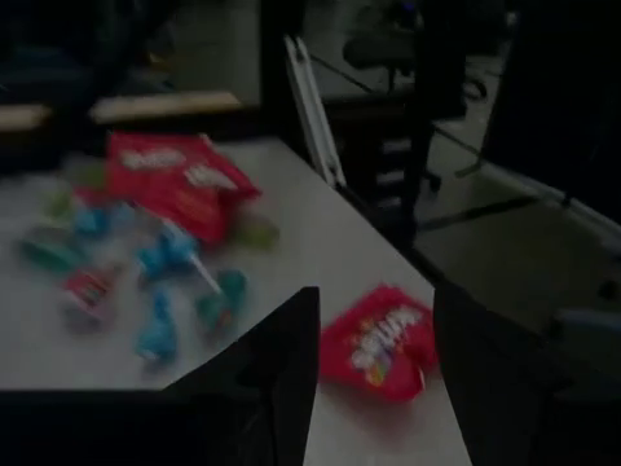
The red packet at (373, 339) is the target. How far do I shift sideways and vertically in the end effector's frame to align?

0.5 centimetres to the right; 7.1 centimetres down

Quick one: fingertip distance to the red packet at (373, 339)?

approx 11.7 centimetres

